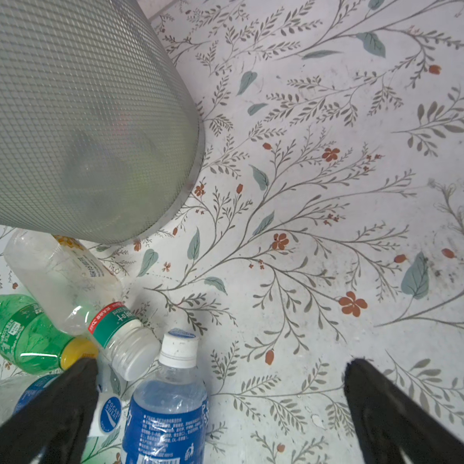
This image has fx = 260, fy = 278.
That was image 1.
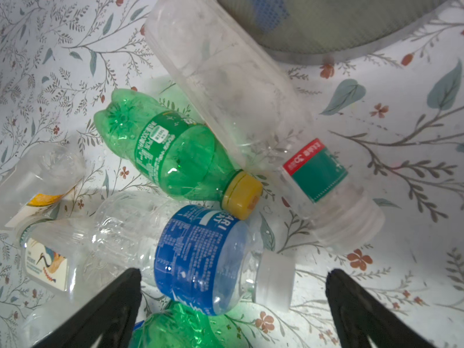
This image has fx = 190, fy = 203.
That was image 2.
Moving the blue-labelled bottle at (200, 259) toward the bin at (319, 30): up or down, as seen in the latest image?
Up
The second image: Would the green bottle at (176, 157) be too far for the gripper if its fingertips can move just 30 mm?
Yes
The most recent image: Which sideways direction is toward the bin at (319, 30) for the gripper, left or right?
Right
